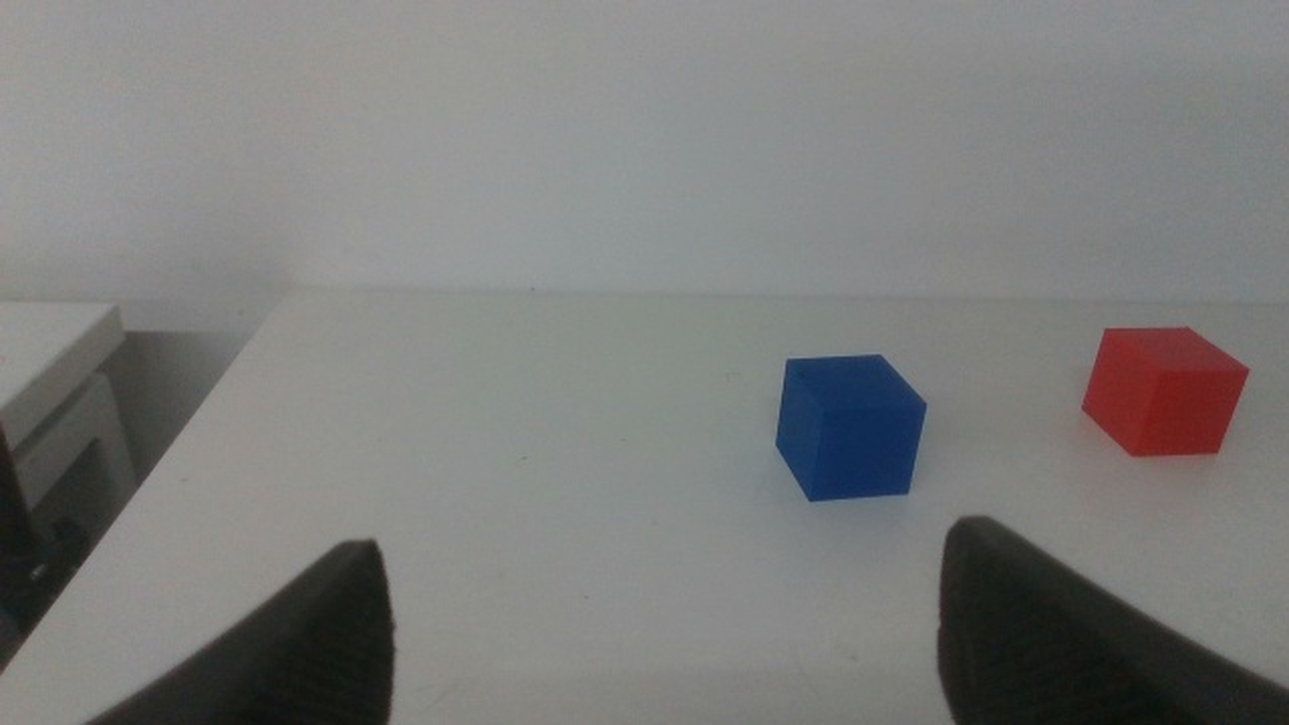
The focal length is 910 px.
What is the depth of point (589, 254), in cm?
65.8
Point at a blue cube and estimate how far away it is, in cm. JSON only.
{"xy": [850, 425], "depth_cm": 42.3}
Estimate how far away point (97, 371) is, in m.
0.660
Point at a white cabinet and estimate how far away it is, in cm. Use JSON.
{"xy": [59, 403], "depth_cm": 56.8}
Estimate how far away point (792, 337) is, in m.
0.619
